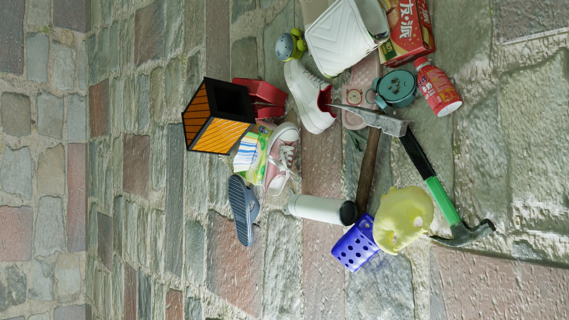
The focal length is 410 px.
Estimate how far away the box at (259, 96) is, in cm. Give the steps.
Edge pixels: (233, 78), (284, 114)
True size parallel to the image plane ≈ 19.7 cm
Apparent size = √((284 − 233)² + (114 − 78)²) = 62 px
Depth = focal length × true size / apparent size = 410 × 19.7 / 62 = 130.3 cm
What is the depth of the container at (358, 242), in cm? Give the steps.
Edge pixels: (374, 219), (336, 258)
True size parallel to the image plane ≈ 13.7 cm
Apparent size = √((374 − 336)² + (258 − 219)²) = 54 px
Depth = focal length × true size / apparent size = 410 × 13.7 / 54 = 104.0 cm
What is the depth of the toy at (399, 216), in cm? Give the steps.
Edge pixels: (394, 186), (394, 255)
True size parallel to the image plane ≈ 15.6 cm
Apparent size = 255 − 186 = 69 px
Depth = focal length × true size / apparent size = 410 × 15.6 / 69 = 92.7 cm
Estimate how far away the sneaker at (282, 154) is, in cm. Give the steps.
Edge pixels: (280, 124), (279, 194)
True size parallel to the image plane ≈ 21.0 cm
Apparent size = √((280 − 279)² + (194 − 124)²) = 70 px
Depth = focal length × true size / apparent size = 410 × 21.0 / 70 = 123.0 cm
